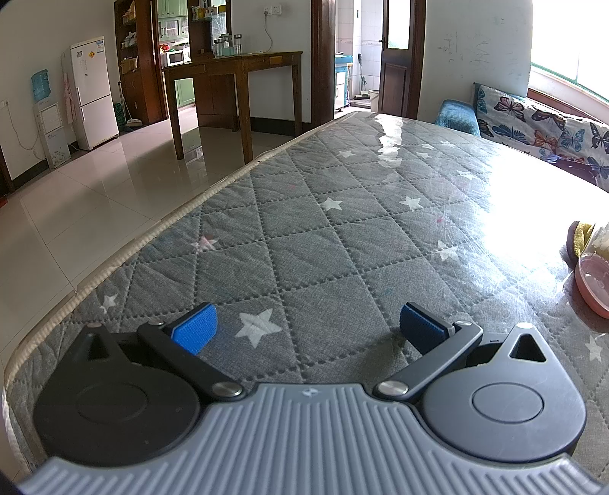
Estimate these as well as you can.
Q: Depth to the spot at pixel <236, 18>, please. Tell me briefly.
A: Along the camera's viewing axis, the spot at pixel <236, 18> is 77.9 inches out.
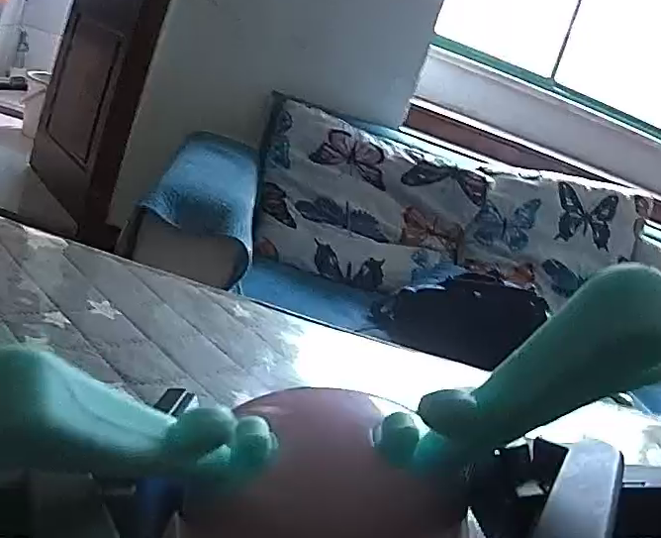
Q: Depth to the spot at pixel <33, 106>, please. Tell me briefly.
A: Along the camera's viewing axis, the spot at pixel <33, 106> is 131.1 inches out.
